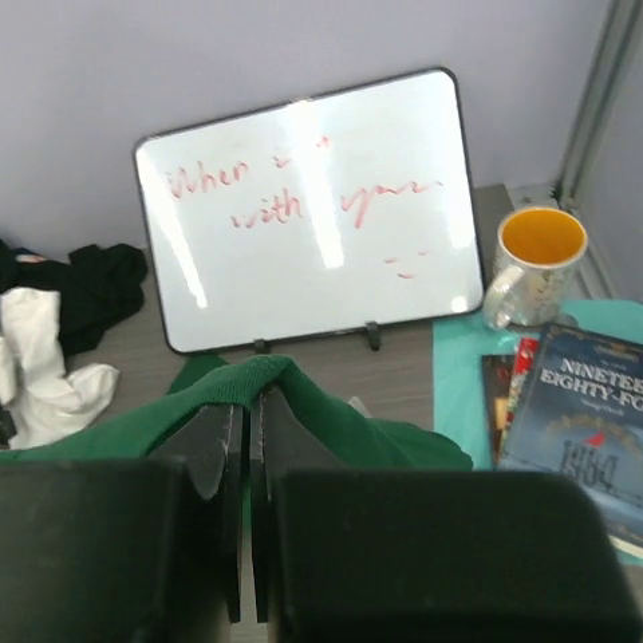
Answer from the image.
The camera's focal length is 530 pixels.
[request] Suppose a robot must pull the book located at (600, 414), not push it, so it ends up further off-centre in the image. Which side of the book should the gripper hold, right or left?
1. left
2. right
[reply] 2
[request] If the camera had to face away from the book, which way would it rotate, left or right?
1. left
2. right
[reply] 1
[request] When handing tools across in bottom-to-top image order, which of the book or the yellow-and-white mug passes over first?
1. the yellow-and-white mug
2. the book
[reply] 2
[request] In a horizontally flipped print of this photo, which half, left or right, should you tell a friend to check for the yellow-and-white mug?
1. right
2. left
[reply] 2
